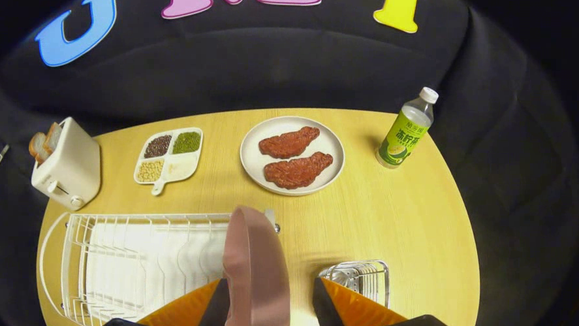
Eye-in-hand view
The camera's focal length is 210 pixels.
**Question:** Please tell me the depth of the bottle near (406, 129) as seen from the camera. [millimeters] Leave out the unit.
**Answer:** 335

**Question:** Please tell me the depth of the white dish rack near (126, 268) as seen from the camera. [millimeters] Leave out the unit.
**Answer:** 250

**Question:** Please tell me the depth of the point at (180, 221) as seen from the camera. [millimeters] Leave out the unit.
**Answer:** 316

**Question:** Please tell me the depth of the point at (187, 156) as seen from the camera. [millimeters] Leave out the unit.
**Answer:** 417

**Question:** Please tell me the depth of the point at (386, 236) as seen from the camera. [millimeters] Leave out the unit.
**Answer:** 326

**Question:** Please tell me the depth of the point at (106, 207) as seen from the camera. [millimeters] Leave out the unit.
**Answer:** 334

